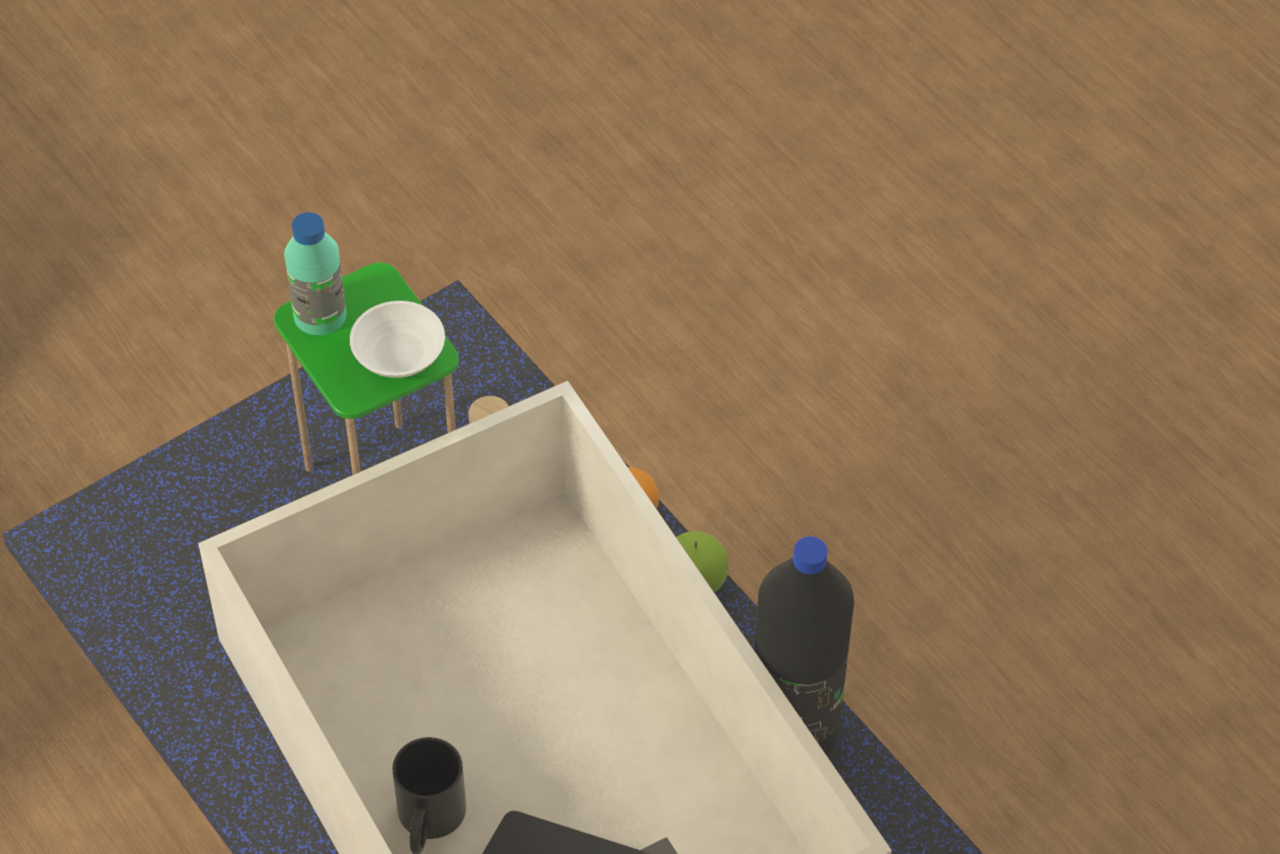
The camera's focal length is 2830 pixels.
- camera depth of the mug near (429, 789): 2.72 meters
- farther from viewpoint pixel (301, 728) vs pixel (421, 289): pixel (421, 289)
- the bowl near (397, 338) / the bottle near (807, 636) distance: 0.50 meters
- line length pixel (301, 728) to the mug near (429, 789): 0.19 meters
- point-to-point distance pixel (437, 705)–pixel (522, 816): 0.19 meters
- measured depth of the bottle near (807, 636): 2.56 meters
- camera-to-bowl near (397, 338) distance: 2.73 meters
- pixel (92, 562) range from camera: 2.89 meters
